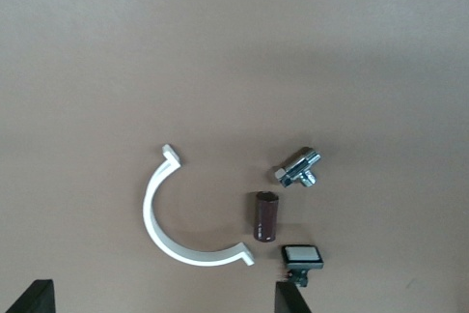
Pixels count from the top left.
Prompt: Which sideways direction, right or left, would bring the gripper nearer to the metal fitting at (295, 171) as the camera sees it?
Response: Right.

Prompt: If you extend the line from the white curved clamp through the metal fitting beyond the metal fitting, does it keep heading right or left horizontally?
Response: Right.

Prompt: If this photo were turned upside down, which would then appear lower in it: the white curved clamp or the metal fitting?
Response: The metal fitting.

